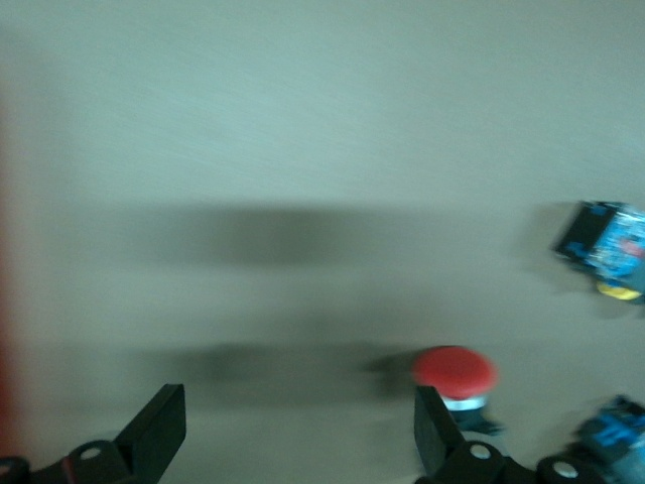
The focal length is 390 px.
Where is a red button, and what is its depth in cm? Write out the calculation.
Position in the image: (462, 373)
Endpoints: (420, 356), (492, 389)
Size in the image = sqrt((492 - 420)^2 + (389 - 356)^2) = 79 px
Physical size: about 4.2 cm
Depth = focal length * physical size / size in the image = 390 * 4.2 / 79 = 20.7 cm
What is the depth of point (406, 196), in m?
0.201
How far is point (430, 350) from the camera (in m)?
0.220
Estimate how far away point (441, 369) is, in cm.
21.6
